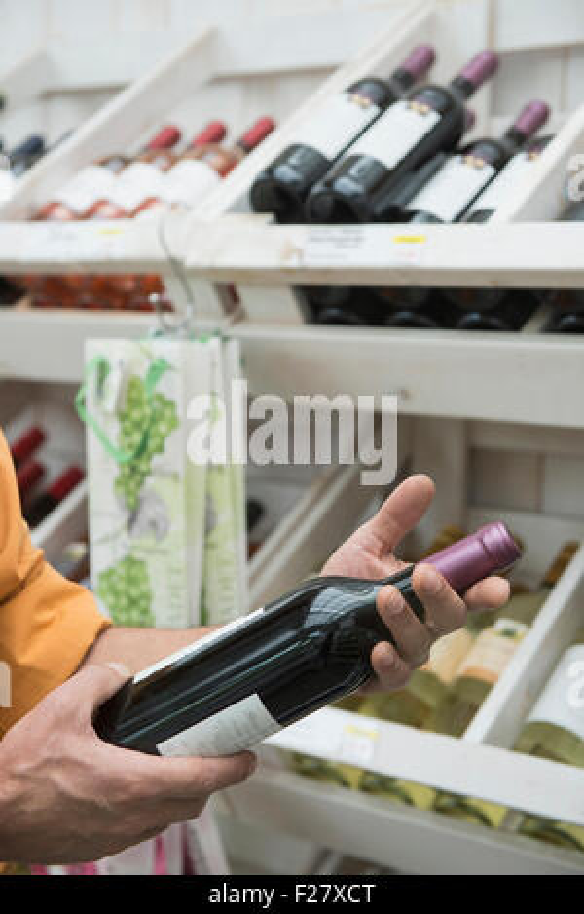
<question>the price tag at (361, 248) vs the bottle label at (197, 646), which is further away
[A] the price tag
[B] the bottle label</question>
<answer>[A]</answer>
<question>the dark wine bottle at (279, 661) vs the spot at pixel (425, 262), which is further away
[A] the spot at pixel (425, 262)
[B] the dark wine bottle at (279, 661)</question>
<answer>[A]</answer>
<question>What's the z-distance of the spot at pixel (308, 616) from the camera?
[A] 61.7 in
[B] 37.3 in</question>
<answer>[B]</answer>
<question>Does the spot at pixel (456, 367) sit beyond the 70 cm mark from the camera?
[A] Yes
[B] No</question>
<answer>[A]</answer>
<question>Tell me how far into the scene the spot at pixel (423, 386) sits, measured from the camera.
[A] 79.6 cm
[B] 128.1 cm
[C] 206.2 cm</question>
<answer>[B]</answer>
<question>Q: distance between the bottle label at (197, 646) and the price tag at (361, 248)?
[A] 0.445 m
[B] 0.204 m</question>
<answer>[A]</answer>
